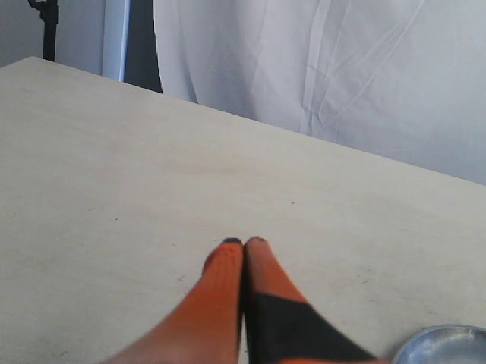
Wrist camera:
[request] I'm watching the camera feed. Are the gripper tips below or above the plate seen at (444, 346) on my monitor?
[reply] above
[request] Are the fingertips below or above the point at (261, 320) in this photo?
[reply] above
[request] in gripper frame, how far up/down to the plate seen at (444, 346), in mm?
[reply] 169 down
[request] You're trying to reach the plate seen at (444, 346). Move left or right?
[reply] right
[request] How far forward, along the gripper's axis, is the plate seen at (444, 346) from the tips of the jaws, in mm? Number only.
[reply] 130
